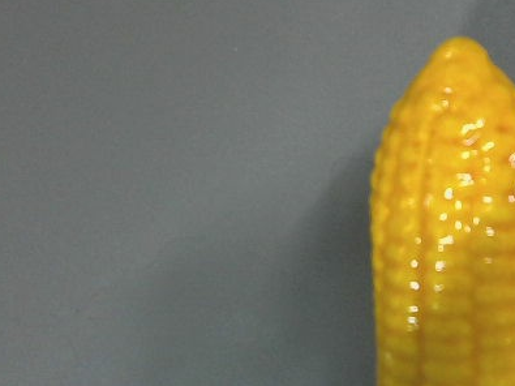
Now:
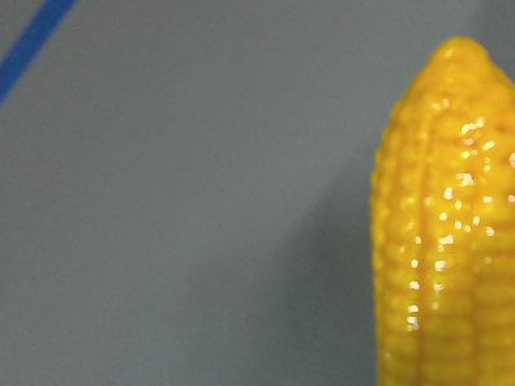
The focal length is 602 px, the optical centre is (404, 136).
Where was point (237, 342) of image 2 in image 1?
[193, 286]
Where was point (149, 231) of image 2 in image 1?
[97, 170]
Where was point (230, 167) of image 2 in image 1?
[181, 100]
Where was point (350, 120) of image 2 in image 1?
[307, 46]
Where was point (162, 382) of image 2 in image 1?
[114, 330]
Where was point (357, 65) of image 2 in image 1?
out of view
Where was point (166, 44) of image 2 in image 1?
out of view
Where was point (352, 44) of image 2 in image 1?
out of view
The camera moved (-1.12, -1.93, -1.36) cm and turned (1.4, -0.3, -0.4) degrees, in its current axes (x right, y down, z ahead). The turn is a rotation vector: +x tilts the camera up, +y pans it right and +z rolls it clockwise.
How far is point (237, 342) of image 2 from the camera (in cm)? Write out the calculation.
Same point in image 1: (193, 286)
Lens distortion: small
Without the rotation = (193, 286) rotated by (-1.4, 0.3, 0.4) degrees = (194, 300)
Disparity in x = 194 - 237 = -43 px
Pixels from centre = 194 - 404 = -210 px
Depth = (focal length * move right - pixels from centre * move ahead) / disparity = (602 * (-1.12) - (-210) * (-1.36)) / (-43) = (-674.24 - 285.6) / (-43) = -959.84 / (-43) = 22.3 cm
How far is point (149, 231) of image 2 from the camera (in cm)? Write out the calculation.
Same point in image 1: (97, 170)
Lens distortion: small
Without the rotation = (97, 170) rotated by (-1.4, 0.3, 0.4) degrees = (100, 183)
Disparity in x = 100 - 149 = -49 px
Pixels from centre = 100 - 404 = -304 px
Depth = (focal length * move right - pixels from centre * move ahead) / disparity = (602 * (-1.12) - (-304) * (-1.36)) / (-49) = (-674.24 - 413.44) / (-49) = -1087.68 / (-49) = 22.2 cm
